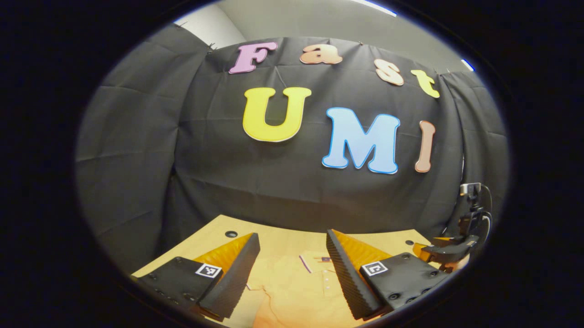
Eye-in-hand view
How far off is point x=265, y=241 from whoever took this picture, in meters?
0.563 meters
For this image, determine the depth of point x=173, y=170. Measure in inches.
32.0 inches
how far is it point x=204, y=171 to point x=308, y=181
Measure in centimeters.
61.7 centimeters
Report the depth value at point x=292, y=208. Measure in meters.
0.720 meters
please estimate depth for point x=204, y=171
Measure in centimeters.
77.7 centimeters
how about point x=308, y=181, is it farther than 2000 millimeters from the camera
no
